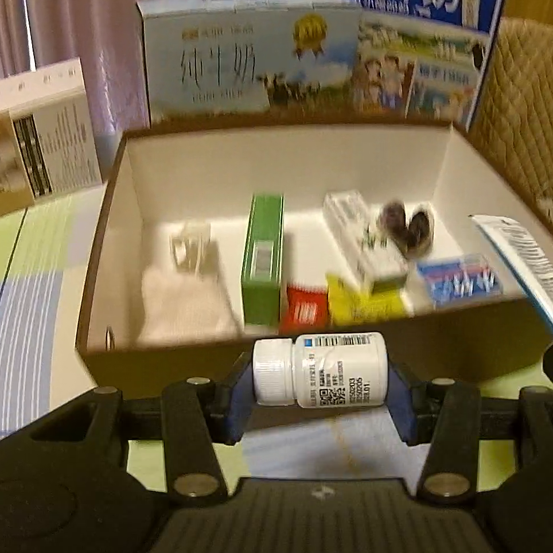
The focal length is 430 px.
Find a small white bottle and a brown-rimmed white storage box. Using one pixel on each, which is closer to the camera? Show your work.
Small white bottle: at (310, 369), depth ≈ 13.8 cm
Brown-rimmed white storage box: at (176, 172), depth ≈ 39.9 cm
Depths: 13.8 < 39.9
Closer to the camera: small white bottle
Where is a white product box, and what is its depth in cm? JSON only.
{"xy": [19, 144], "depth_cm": 38.1}
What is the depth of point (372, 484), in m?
0.062
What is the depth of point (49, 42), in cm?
102.5
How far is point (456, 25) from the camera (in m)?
0.518
